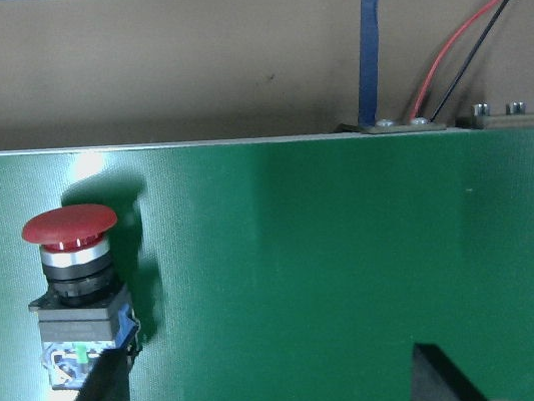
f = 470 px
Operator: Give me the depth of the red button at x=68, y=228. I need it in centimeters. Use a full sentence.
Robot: Seen from the camera, the red button at x=68, y=228 lies at a depth of 19.6 cm.
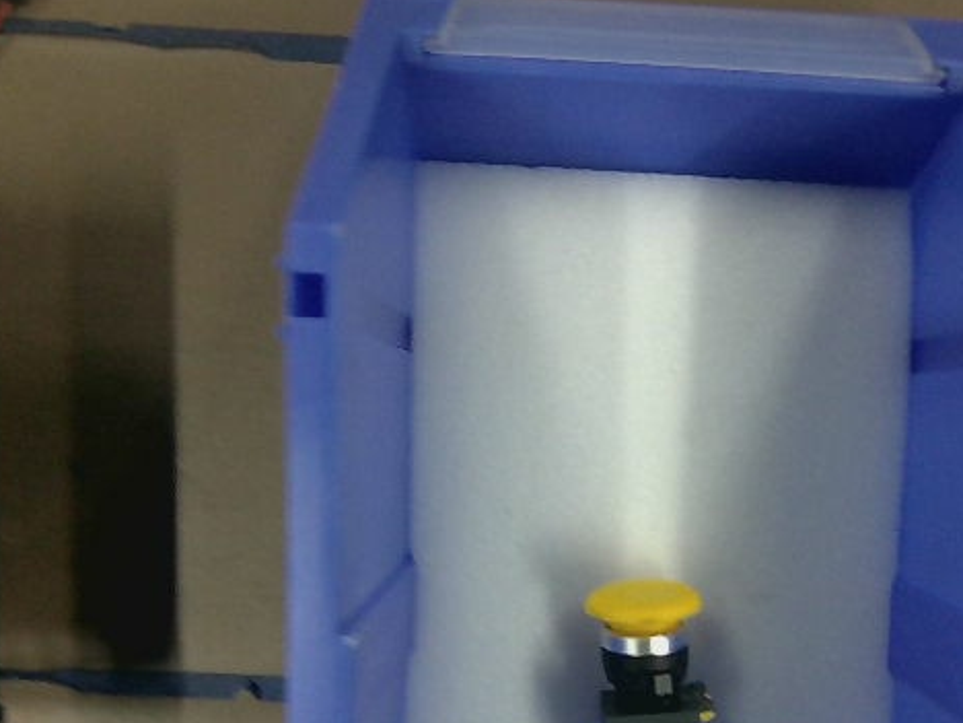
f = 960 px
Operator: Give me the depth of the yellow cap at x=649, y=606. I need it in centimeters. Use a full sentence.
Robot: Seen from the camera, the yellow cap at x=649, y=606 lies at a depth of 32.4 cm.
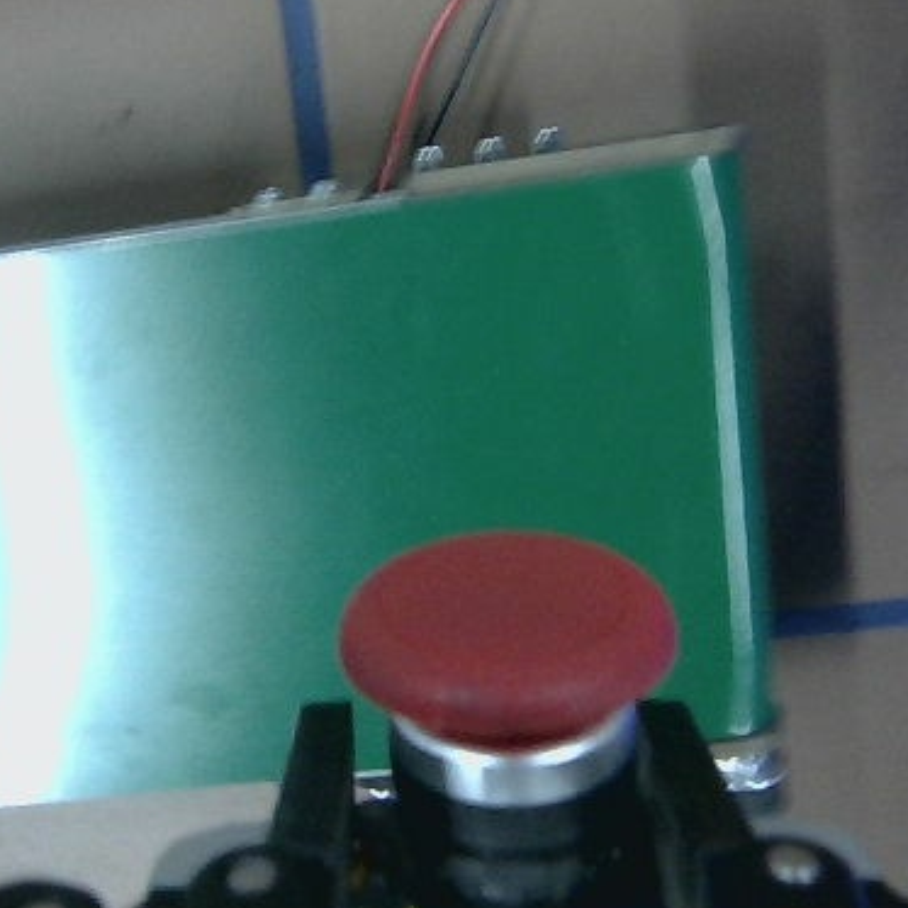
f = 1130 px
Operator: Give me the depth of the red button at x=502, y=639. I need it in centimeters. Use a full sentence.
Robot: Seen from the camera, the red button at x=502, y=639 lies at a depth of 13.7 cm.
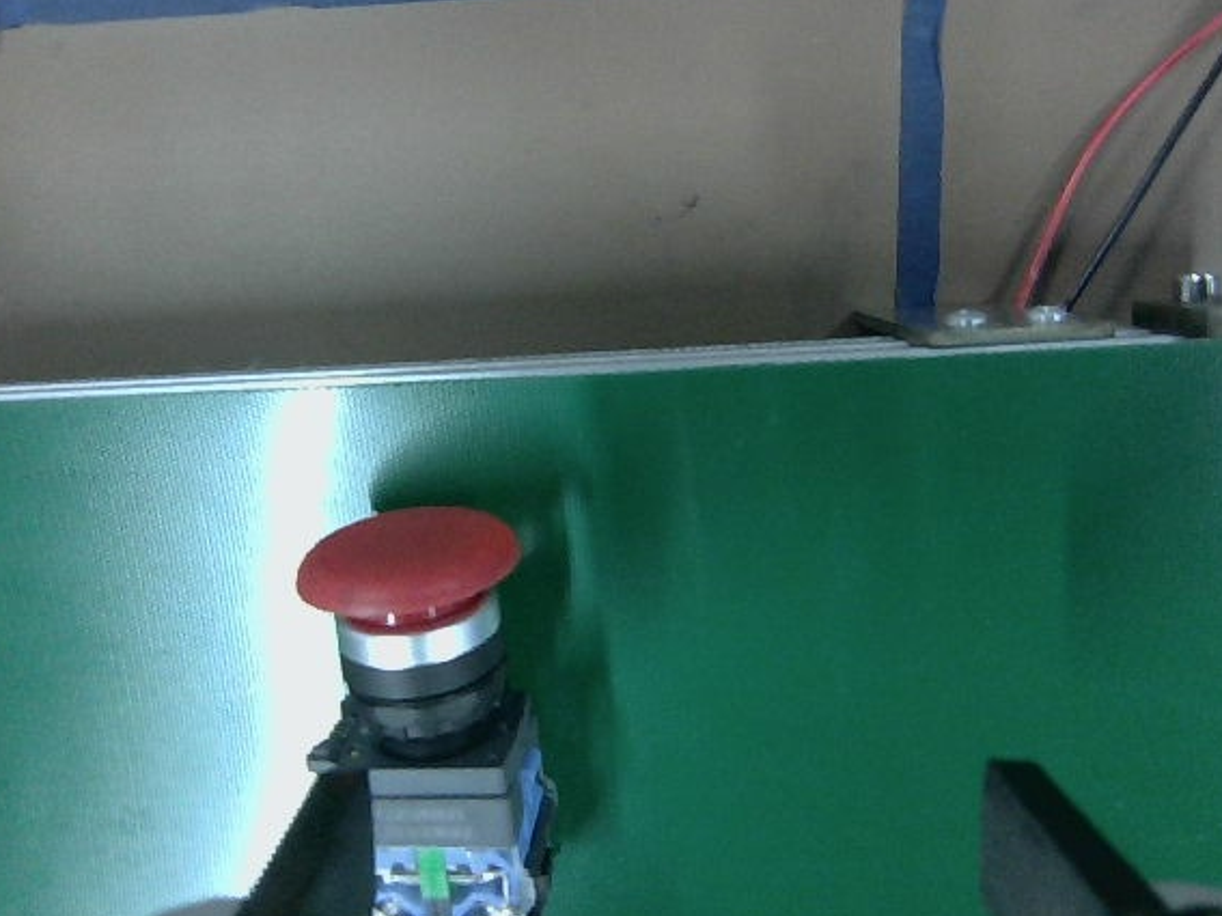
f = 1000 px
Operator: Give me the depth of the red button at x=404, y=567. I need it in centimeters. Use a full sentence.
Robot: Seen from the camera, the red button at x=404, y=567 lies at a depth of 16.9 cm.
